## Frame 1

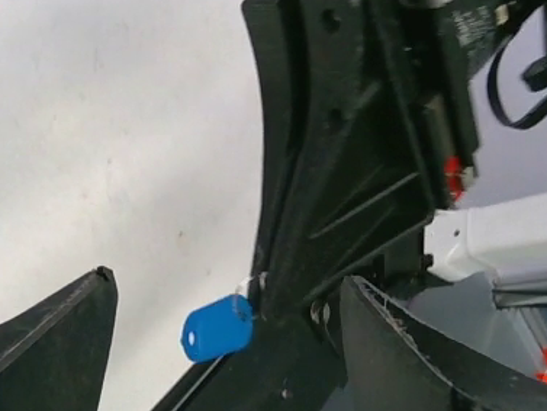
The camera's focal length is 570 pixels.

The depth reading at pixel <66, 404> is 0.108 metres.
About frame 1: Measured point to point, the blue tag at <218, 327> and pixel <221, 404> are 0.370 metres apart.
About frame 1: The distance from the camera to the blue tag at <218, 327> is 0.225 metres.
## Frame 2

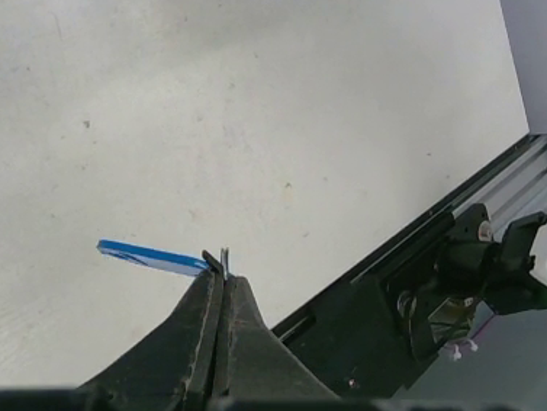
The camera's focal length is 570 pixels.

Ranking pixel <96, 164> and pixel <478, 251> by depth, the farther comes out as pixel <478, 251>.
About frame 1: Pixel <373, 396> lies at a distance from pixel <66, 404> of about 0.060 metres.
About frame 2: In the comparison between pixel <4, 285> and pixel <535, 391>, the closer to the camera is pixel <4, 285>.
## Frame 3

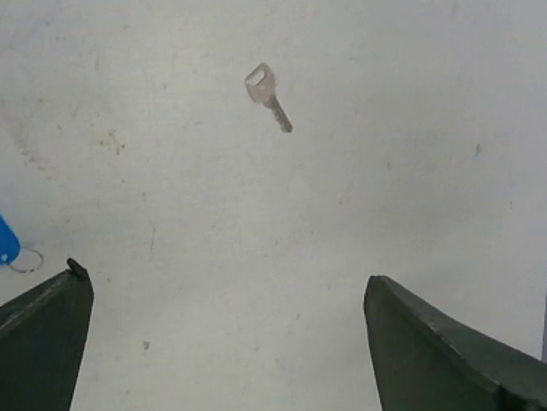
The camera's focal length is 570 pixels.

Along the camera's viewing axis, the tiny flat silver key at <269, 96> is 0.394 metres out.
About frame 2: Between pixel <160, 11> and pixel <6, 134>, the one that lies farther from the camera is pixel <160, 11>.
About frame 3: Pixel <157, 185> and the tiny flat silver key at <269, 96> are 0.105 metres apart.
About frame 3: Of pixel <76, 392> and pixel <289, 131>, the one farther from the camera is pixel <289, 131>.
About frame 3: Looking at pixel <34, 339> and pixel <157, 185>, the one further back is pixel <157, 185>.
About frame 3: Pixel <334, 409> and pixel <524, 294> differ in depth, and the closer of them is pixel <334, 409>.
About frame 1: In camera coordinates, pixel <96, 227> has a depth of 0.518 metres.
